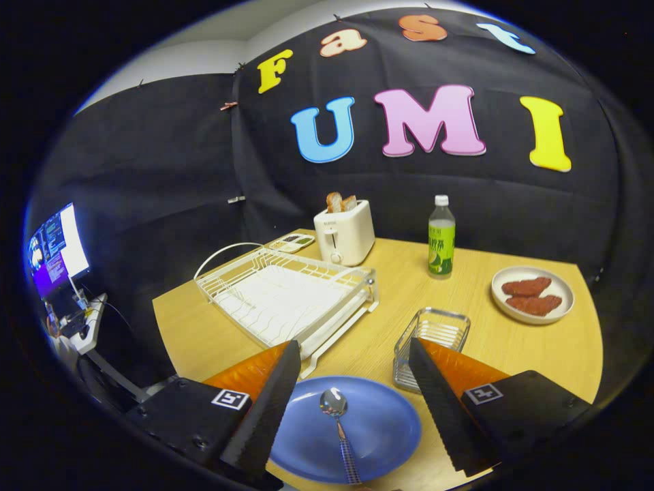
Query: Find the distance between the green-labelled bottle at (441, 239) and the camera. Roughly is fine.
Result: approx. 16 in
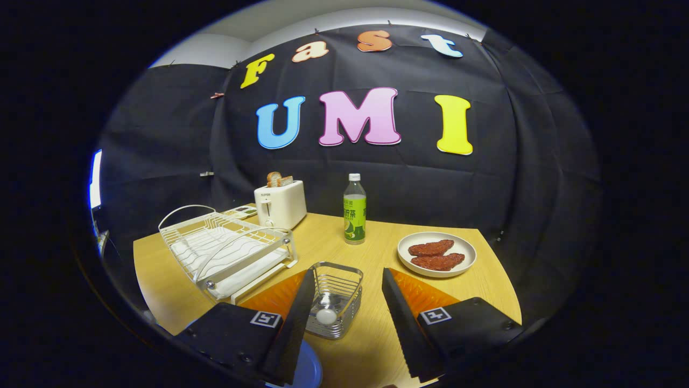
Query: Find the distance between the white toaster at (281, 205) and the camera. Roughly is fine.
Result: approx. 20 in
